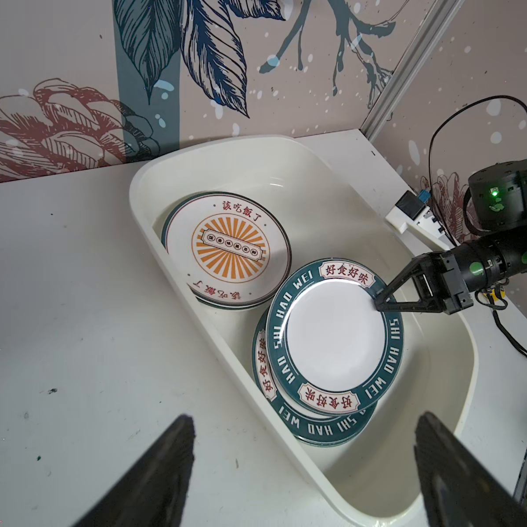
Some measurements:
distance from fingertips to the plate at 337,343 (cm) ... 29.3
